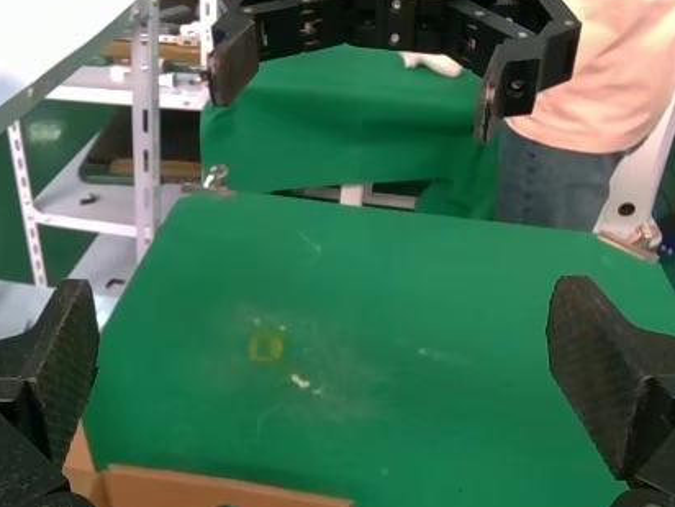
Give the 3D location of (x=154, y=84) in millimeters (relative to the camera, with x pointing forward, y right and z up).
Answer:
(751, -197, 181)

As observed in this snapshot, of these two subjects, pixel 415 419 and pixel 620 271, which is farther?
pixel 620 271

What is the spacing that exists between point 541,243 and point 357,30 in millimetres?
612

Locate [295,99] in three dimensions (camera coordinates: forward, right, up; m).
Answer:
(1.334, -0.081, 0.288)

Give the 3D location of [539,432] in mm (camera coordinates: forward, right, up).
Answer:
(634, 173, -155)

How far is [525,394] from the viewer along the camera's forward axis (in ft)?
2.20

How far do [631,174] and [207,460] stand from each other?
1693mm

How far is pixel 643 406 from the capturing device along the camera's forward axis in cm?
12.6

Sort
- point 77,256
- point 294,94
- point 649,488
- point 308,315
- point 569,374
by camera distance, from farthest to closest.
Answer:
point 77,256 > point 294,94 > point 308,315 > point 569,374 > point 649,488

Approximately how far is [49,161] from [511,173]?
1.82 m

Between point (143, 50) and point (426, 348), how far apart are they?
1.371 feet

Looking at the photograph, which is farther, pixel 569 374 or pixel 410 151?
pixel 410 151

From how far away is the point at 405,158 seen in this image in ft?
4.53

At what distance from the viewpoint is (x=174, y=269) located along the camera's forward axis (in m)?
0.77

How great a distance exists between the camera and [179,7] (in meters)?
1.66

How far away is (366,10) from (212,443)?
0.39 m

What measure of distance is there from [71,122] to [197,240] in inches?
88.95

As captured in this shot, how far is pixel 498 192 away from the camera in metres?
1.40

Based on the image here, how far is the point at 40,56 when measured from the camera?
53.2cm

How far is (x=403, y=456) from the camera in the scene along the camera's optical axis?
593 mm

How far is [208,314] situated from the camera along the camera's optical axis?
71.9 cm

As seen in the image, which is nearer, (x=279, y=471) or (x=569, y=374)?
(x=569, y=374)

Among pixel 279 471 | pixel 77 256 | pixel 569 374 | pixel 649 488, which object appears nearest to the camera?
pixel 649 488
